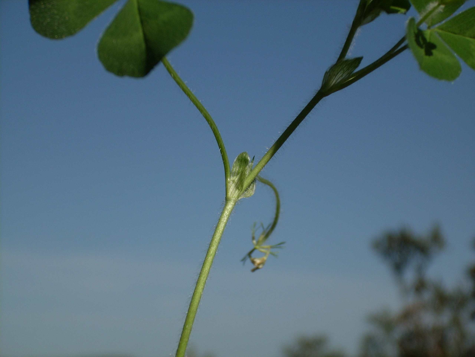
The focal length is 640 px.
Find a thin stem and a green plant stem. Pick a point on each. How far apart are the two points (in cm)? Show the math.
Thin stem: at (204, 115), depth ≈ 9.6 cm
Green plant stem: at (315, 102), depth ≈ 9.3 cm
Offset across the image ≈ 1.6 cm
Depth offset = 9.6 - 9.3 = 0.3 cm
Straight-line distance = √(offset across the image² + depth offset²) = √(1.6² + 0.3²) = 1.6 cm
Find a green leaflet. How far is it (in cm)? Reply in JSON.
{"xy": [432, 53], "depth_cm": 10.0}
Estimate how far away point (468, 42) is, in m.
0.108
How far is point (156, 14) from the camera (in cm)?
8.9
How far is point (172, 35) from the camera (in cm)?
8.5
